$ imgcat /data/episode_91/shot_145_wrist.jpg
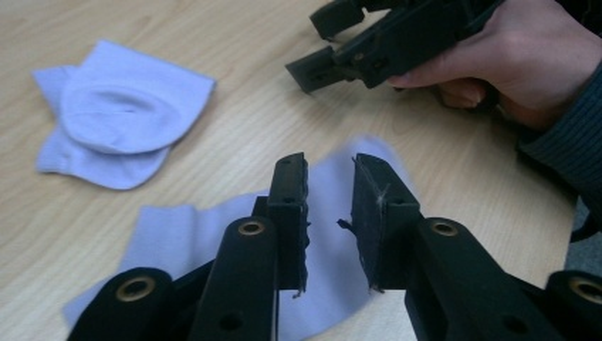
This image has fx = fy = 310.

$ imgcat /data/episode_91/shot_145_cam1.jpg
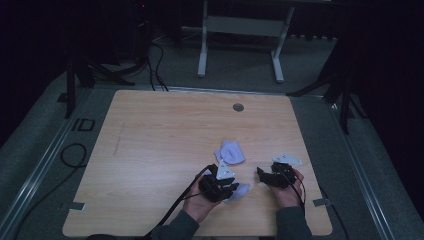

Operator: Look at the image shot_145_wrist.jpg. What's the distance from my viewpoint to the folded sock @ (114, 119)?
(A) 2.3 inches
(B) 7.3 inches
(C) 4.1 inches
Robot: B
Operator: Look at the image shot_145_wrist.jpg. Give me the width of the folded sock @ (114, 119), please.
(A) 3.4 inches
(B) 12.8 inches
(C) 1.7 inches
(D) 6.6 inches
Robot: A
